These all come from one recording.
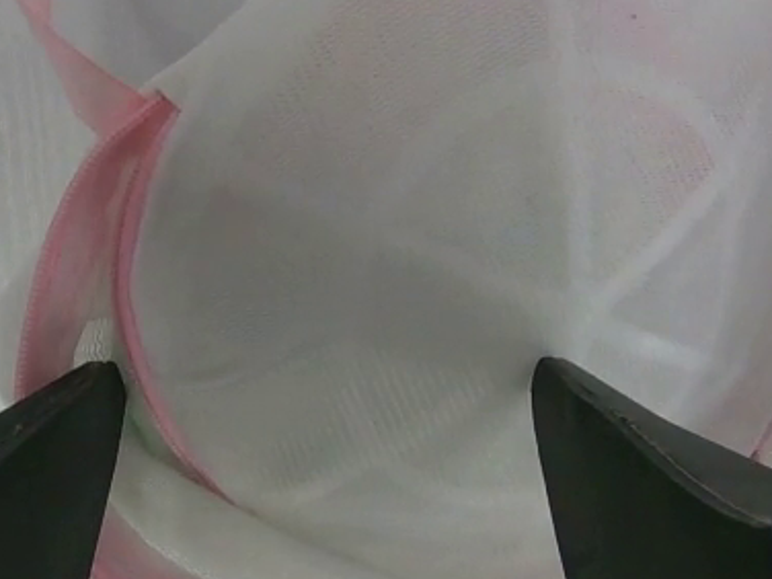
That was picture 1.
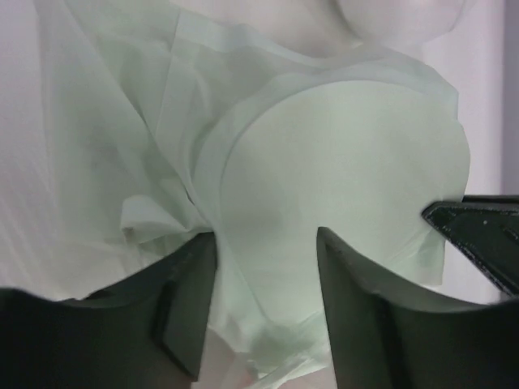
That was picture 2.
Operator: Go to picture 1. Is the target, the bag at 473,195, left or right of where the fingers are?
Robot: Right.
